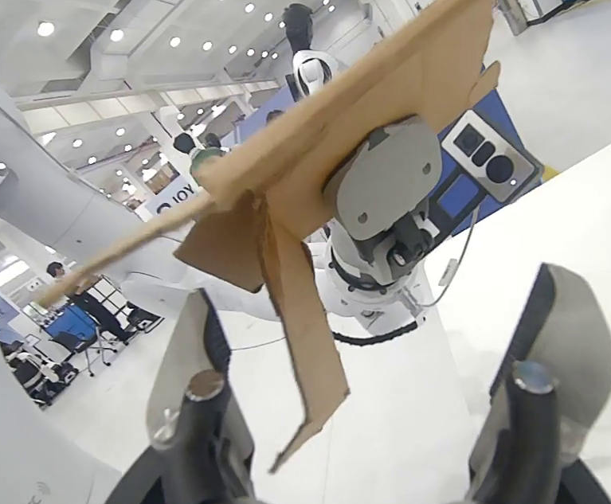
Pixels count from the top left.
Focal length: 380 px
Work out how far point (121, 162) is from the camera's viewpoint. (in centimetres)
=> 679.2 centimetres.
